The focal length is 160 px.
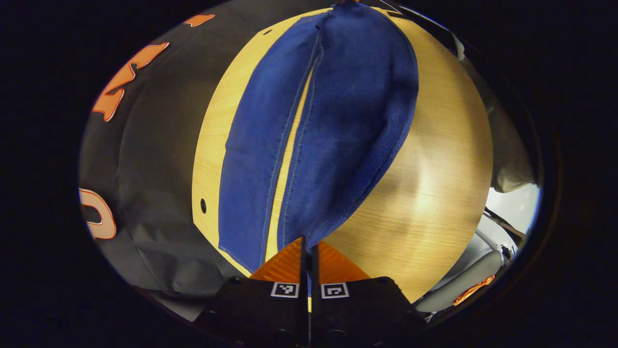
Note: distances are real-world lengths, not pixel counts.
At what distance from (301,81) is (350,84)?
0.225 ft

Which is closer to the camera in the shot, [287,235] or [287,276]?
[287,276]

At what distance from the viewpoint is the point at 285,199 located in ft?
0.561

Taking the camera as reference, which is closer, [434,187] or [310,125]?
[434,187]

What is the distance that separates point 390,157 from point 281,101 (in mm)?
150

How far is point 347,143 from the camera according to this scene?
131mm

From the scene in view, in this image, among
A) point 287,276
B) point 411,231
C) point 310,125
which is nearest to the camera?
point 287,276

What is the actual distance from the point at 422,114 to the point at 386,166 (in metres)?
0.069

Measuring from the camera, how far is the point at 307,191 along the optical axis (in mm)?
155

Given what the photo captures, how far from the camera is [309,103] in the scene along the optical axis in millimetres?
152

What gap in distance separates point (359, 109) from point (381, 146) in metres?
0.044

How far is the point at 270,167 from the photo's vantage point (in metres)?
0.187

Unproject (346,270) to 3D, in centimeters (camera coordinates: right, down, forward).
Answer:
(2.5, 6.9, 8.1)

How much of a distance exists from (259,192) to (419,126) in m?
0.203

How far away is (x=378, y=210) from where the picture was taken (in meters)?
0.128

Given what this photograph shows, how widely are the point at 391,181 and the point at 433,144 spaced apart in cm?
5.6

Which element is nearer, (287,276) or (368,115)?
(287,276)

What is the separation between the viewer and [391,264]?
0.118 metres

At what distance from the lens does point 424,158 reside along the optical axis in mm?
106

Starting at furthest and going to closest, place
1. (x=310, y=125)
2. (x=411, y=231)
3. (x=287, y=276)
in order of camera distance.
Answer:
(x=310, y=125) → (x=411, y=231) → (x=287, y=276)

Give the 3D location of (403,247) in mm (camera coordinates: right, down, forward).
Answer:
(92, 77, 114)

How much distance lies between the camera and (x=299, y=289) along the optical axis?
0.061 m

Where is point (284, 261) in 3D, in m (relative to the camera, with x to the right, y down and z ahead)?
(-0.017, 0.068, 0.094)
